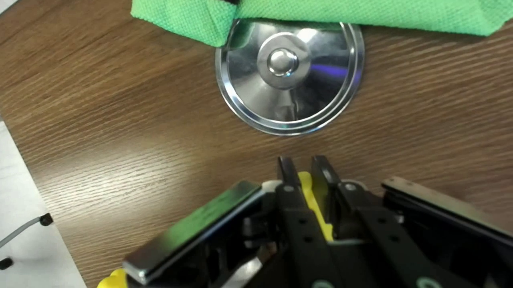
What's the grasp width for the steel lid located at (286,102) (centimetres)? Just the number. 9.6
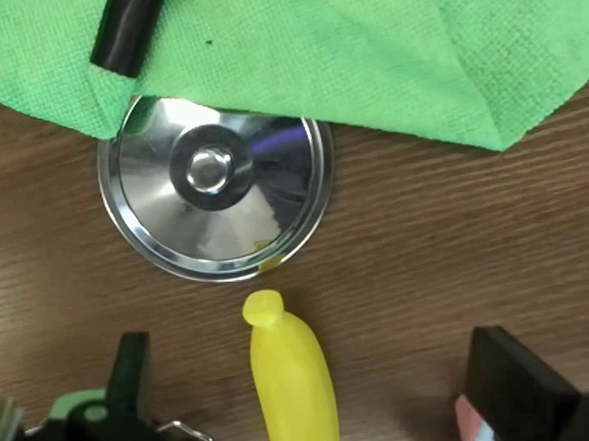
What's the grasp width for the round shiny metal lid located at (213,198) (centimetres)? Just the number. 9.5
